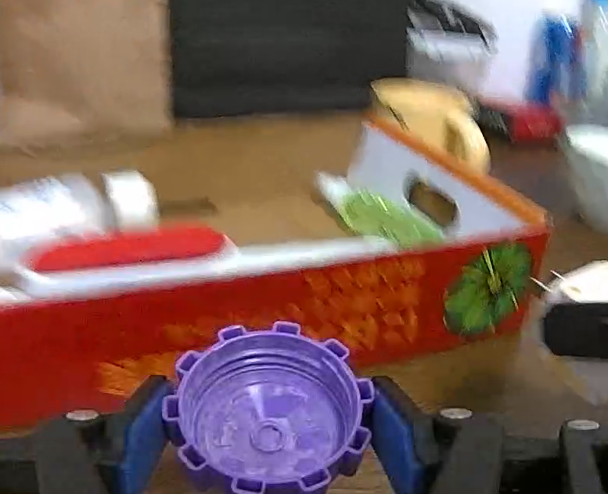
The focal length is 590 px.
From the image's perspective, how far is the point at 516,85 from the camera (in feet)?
2.59

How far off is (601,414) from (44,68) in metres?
0.61

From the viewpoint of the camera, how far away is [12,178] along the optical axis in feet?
1.30

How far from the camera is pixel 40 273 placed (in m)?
0.31

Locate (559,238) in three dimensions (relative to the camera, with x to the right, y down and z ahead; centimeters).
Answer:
(21.3, -0.7, 45.5)

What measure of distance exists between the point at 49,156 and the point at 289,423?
0.34 metres

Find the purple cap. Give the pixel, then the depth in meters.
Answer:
(268,421), 0.142 meters

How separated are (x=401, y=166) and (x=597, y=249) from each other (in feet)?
0.59

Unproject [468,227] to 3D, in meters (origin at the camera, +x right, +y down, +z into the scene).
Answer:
(0.105, -0.012, 0.363)

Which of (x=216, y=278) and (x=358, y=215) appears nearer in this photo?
(x=216, y=278)

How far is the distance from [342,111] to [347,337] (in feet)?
1.30

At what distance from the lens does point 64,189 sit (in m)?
0.37

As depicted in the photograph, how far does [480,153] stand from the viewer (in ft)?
1.61

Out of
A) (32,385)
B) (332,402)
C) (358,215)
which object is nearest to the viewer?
(332,402)

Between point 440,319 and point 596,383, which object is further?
point 440,319

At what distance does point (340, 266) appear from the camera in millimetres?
253

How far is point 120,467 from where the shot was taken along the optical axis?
0.10m

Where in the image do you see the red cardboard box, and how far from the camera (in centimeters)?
(197, 319), 24.0 centimeters

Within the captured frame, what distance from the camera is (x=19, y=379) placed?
0.746 ft
